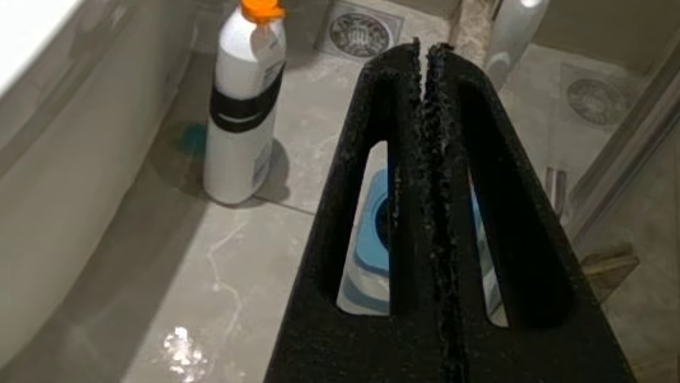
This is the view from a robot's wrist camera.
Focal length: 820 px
(1) Tell me by how much the spot at (587, 107) is farther from the camera than the white bottle at (243, 101). Give it in metres. Leave out the unit.
Solution: 0.288
(2) Okay, the spot at (333, 48) versus the spot at (121, 298): which one's closer to the camera?
Solution: spot at (121, 298)
(3) Order the spot at (60, 284) and the spot at (320, 89) by distance to the camera: which is closest?
Solution: spot at (60, 284)
